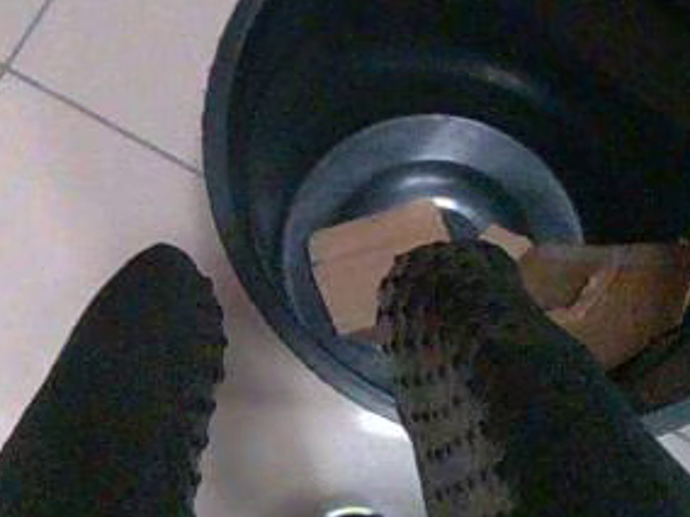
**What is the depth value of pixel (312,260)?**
Its depth is about 621 millimetres.

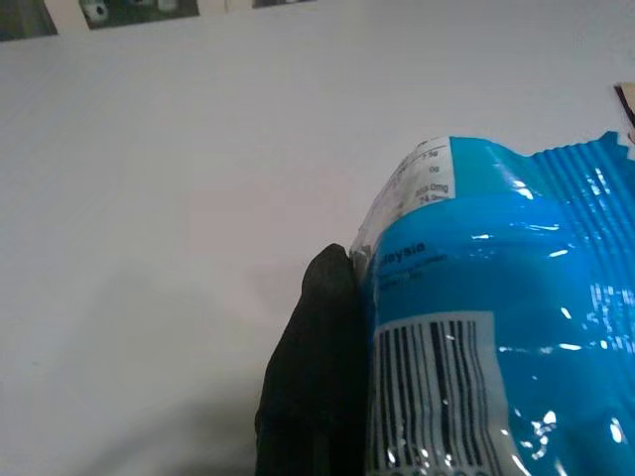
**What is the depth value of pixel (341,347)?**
Its depth is about 64 millimetres.

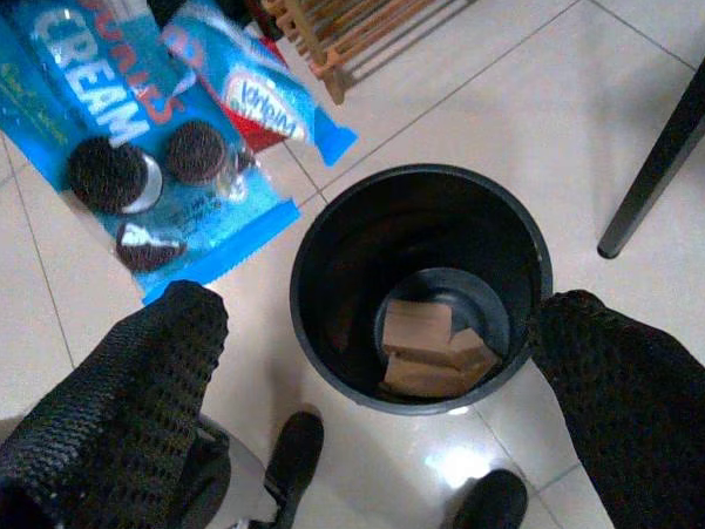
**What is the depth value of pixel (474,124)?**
Its depth is about 771 millimetres.

